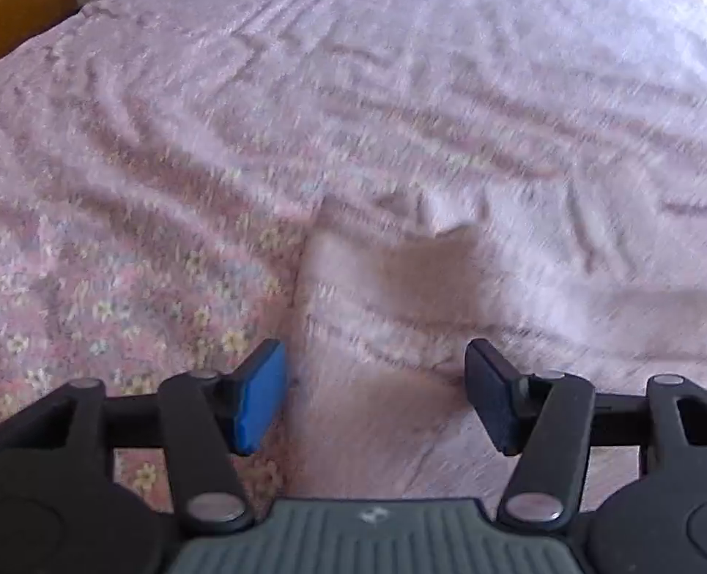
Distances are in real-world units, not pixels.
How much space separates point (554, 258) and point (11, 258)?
0.271m

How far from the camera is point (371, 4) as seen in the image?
2.063 ft

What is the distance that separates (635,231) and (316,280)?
6.02 inches

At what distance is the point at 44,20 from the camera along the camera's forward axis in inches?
73.43

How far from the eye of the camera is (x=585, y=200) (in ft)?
0.835

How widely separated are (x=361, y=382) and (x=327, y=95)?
279 mm

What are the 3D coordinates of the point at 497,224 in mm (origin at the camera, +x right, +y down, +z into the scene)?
(66, -28, 241)

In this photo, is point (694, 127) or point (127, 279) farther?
point (694, 127)

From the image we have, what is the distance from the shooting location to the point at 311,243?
230mm

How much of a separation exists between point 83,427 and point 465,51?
18.49 inches

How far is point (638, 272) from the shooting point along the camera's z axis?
0.214m

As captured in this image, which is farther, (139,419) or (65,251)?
(65,251)

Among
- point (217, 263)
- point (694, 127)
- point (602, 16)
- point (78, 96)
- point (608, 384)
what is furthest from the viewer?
point (602, 16)

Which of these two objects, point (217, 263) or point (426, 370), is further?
point (217, 263)

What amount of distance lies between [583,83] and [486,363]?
0.360 m

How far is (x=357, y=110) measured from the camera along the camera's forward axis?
1.189 feet

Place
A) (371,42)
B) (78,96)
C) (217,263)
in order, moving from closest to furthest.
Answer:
(217,263) → (78,96) → (371,42)

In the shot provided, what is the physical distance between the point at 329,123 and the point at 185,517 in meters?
0.320

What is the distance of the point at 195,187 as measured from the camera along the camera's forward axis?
284mm

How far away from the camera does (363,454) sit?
15.3 centimetres

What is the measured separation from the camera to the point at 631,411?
91mm

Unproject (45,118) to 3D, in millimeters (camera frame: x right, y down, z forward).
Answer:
(-261, -133, 389)

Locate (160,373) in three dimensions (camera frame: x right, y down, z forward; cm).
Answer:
(-7.1, 3.3, 19.2)
